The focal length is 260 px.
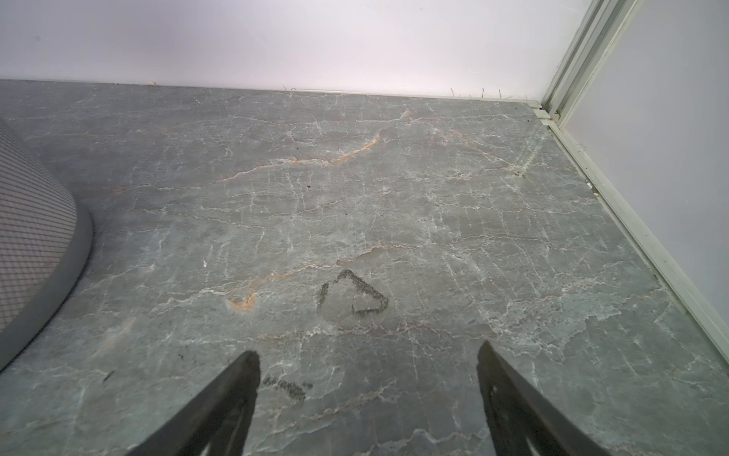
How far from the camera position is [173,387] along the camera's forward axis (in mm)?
145

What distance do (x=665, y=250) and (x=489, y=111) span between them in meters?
0.235

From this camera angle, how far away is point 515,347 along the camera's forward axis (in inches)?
6.42

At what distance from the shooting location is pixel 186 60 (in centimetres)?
39.5

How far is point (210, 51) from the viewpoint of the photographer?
386 mm

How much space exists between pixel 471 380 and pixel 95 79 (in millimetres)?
644

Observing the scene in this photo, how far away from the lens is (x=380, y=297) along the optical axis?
18.1cm

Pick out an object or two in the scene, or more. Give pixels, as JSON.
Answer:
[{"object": "bin", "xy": [35, 253]}]

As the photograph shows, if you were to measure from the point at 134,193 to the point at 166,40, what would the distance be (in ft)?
0.904

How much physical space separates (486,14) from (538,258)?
32.2cm

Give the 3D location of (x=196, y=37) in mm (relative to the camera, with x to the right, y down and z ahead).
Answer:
(-253, -250, 375)

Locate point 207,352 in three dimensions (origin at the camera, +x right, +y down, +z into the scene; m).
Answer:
(-0.099, 0.076, 0.156)

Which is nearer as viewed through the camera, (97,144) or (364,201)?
(364,201)

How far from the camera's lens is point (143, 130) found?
1.001 ft

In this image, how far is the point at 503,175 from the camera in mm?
269

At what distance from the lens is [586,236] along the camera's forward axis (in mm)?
220

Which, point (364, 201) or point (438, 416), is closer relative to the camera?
point (438, 416)

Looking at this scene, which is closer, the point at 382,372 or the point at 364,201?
the point at 382,372
